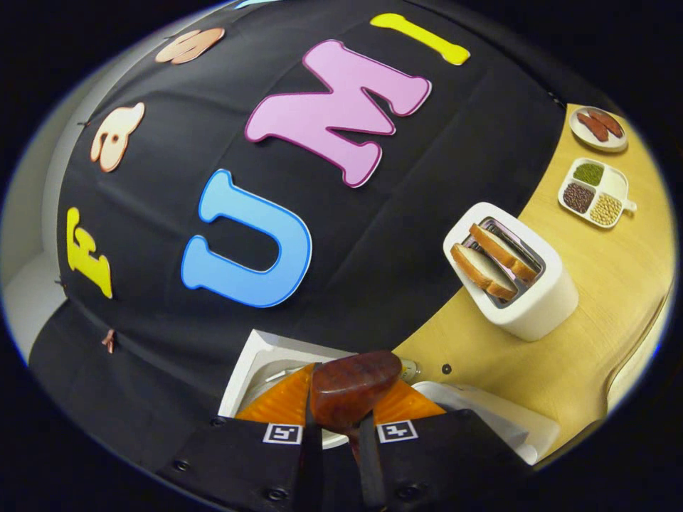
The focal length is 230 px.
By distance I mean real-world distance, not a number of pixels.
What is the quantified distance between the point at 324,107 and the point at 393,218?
31.3 cm

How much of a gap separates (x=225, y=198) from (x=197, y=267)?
20.8cm

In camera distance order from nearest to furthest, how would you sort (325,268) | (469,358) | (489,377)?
1. (489,377)
2. (469,358)
3. (325,268)

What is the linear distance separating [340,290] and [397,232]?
20.4 cm

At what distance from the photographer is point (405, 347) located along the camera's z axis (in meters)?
0.550

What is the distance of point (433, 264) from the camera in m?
0.532

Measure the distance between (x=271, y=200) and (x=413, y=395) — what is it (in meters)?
0.452

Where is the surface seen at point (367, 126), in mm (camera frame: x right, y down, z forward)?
(55, -301, 397)

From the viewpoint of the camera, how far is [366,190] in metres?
0.455

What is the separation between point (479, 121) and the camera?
38.6 centimetres

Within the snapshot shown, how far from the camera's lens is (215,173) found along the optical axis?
40.6cm

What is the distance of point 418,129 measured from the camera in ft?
1.316

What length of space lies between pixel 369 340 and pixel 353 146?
55.6cm

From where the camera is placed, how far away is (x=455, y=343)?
0.418 m

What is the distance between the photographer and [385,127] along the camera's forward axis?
39.9cm

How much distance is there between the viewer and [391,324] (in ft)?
1.934

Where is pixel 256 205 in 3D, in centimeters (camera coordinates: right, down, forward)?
(-17.8, -12.0, 44.6)

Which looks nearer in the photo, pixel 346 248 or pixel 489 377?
pixel 489 377

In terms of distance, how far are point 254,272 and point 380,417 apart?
483 mm

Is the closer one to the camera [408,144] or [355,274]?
[408,144]

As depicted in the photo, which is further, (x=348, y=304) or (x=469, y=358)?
(x=348, y=304)

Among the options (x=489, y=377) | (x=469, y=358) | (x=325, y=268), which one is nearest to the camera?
(x=489, y=377)

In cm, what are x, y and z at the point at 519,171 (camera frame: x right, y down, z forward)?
(48.6, -26.6, 43.6)
